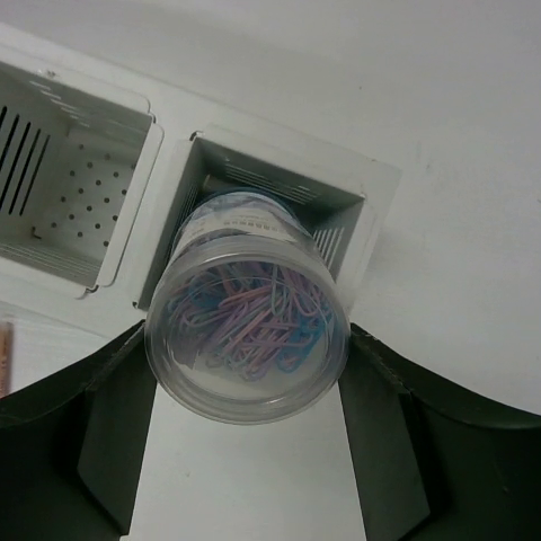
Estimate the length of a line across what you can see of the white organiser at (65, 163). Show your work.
Physical size: about 10.3 cm
Opposite edges: (98, 332), (181, 89)
Apparent size = sqrt((181 - 98)^2 + (332 - 89)^2) = 257 px
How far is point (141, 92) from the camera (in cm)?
17.4
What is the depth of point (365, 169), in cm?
18.1
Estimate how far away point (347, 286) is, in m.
0.183
